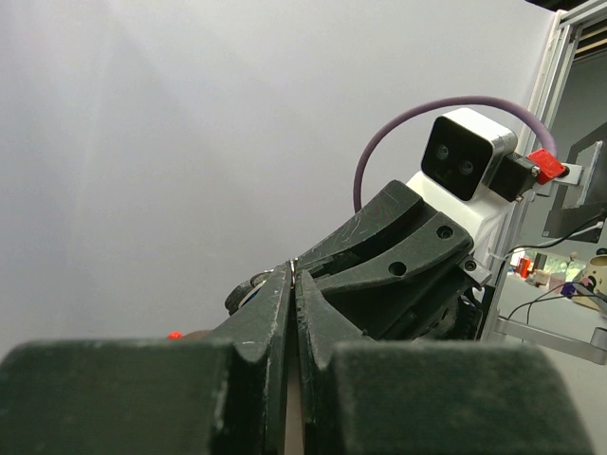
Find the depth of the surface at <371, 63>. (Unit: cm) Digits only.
68.8

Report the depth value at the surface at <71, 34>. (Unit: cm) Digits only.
60.3

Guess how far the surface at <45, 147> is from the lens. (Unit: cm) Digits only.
62.5

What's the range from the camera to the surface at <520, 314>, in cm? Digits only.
81.9

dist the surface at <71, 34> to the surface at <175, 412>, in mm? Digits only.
756

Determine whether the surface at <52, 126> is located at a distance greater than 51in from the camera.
No

